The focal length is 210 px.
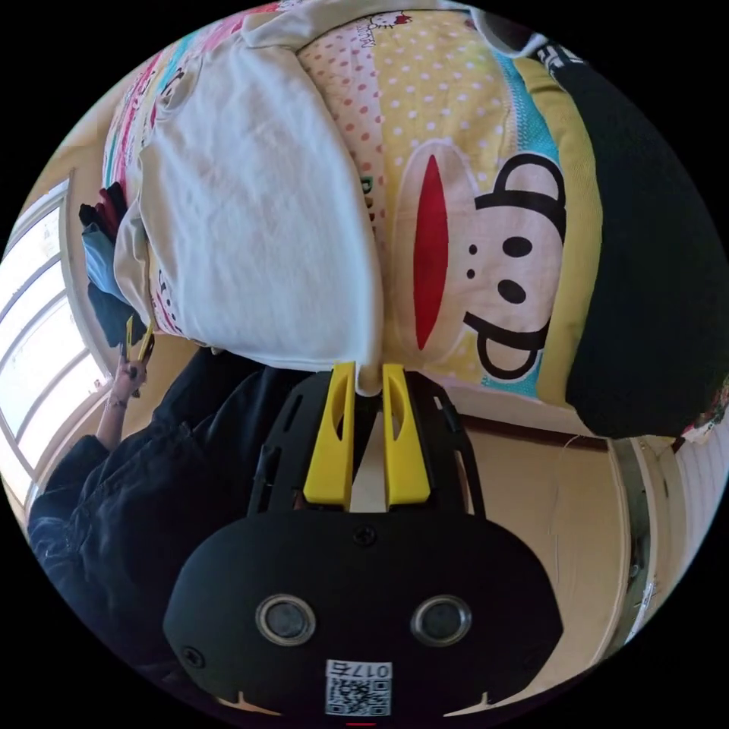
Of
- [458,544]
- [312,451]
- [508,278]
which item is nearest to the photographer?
[458,544]

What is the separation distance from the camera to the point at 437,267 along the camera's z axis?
143 millimetres

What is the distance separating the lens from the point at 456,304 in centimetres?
15.0

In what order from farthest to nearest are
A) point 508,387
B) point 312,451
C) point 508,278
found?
point 508,387 → point 508,278 → point 312,451

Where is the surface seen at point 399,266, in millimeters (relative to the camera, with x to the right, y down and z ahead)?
(30, -82, 155)

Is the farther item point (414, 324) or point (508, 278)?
point (414, 324)

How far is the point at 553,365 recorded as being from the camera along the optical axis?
123 millimetres

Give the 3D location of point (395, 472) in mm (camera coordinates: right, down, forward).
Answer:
(11, 34, 65)

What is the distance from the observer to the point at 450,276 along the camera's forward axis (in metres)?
0.14

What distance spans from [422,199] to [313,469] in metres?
0.17

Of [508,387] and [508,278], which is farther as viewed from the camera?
[508,387]

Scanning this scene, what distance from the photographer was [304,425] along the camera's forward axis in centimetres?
8.1

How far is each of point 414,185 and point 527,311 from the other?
0.12 meters

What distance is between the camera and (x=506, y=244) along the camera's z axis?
113 millimetres

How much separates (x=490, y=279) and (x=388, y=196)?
3.83 inches

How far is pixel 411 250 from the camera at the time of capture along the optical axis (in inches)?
5.70

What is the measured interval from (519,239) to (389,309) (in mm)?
116

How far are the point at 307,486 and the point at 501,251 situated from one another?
17.7cm

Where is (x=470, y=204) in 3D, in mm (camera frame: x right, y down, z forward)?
(75, -115, 110)

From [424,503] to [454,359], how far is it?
13.6cm

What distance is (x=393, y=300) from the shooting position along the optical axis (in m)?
0.17

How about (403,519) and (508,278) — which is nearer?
(403,519)

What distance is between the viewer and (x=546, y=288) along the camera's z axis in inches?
4.42
